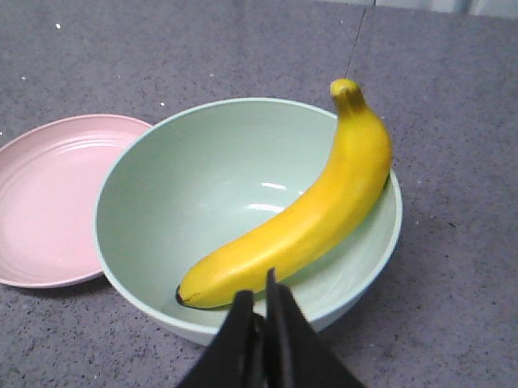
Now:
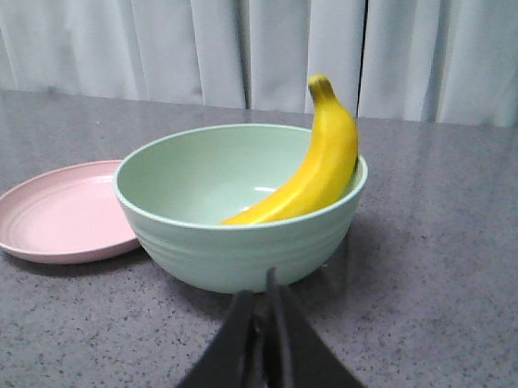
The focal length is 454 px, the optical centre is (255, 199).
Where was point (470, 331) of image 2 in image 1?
[497, 371]
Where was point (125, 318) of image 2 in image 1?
[131, 359]
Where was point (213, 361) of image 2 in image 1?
on the gripper
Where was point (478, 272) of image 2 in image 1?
[510, 279]
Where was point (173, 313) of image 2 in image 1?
[181, 352]
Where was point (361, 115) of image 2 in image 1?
[380, 4]
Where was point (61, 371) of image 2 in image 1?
out of view
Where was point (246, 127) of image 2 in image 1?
[247, 103]
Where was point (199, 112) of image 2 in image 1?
[181, 1]
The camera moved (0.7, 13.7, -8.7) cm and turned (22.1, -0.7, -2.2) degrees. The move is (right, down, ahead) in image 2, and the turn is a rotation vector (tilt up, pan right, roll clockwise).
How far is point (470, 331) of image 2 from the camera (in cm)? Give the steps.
Match in image 1: (497, 371)
Lens distortion: small
Corrected for the turn = (497, 371) rotated by (-22.1, 0.7, 2.2) degrees = (561, 637)
Shift in y = 637 - 331 = 306 px
Pixels from centre = 637 - 199 = 438 px
Depth = (focal length * move down - pixels from centre * move ahead) / shift = (454 * 13.7 - 438 * (-8.7)) / 306 = (6219.8 - (-3810.6)) / 306 = 10030.4 / 306 = 32.8 cm
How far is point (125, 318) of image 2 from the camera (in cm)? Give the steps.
Match in image 1: (131, 359)
Lens distortion: small
Corrected for the turn = (131, 359) rotated by (-22.1, 0.7, 2.2) degrees = (95, 593)
Shift in y = 593 - 318 = 275 px
Pixels from centre = 593 - 199 = 394 px
Depth = (focal length * move down - pixels from centre * move ahead) / shift = (454 * 13.7 - 394 * (-8.7)) / 275 = (6219.8 - (-3427.8)) / 275 = 9647.6 / 275 = 35.1 cm
